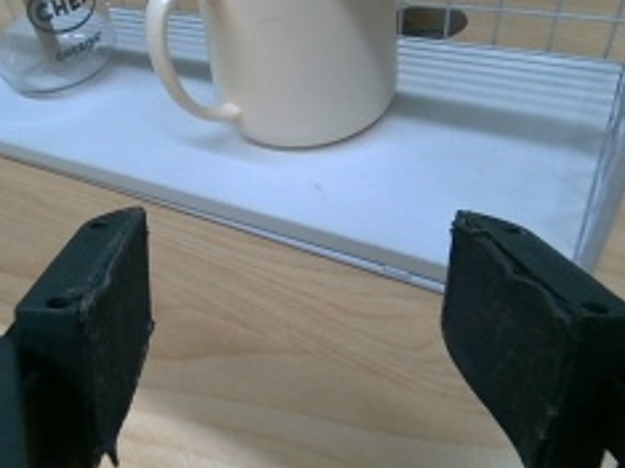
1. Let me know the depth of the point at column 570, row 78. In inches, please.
11.0 in
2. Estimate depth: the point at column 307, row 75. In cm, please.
23.3 cm
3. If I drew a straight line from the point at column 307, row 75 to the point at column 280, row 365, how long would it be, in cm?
11.4 cm
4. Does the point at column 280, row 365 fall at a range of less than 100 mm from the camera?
No
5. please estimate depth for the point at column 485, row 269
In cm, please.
9.2 cm
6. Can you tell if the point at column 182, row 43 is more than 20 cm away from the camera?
Yes
